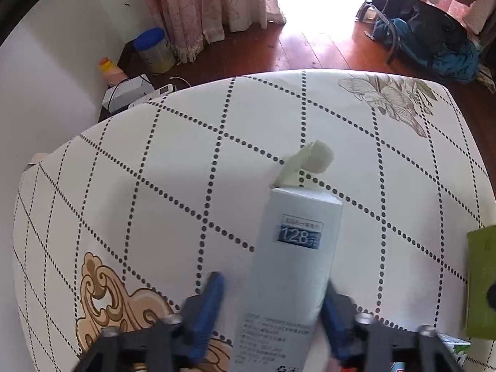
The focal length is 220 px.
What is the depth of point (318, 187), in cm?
14.7
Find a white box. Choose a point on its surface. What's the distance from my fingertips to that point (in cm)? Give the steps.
Where the fingertips would meet: pixel (268, 277), depth: about 13.1 cm
White box: pixel (288, 275), depth: about 9.2 cm
Ahead = object depth - fingertip depth = 9.2 - 13.1 = -3.9 cm
Right of the fingertips: about 0.9 cm
Down from the fingertips: about -1.1 cm
Straight-line distance = sqrt(ahead^2 + right^2 + down^2) = sqrt((-3.9)^2 + 0.9^2 + (-1.1)^2) = 4.2 cm
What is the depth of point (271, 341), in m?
0.088
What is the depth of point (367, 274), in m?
0.136
